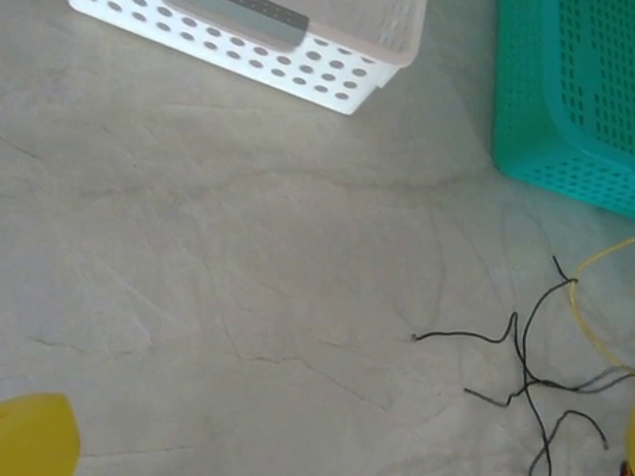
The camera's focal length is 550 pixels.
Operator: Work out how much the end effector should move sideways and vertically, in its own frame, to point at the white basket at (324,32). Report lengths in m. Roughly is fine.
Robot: 0.01 meters left, 0.03 meters up
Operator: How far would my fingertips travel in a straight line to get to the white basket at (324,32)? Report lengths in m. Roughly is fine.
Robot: 0.24 meters
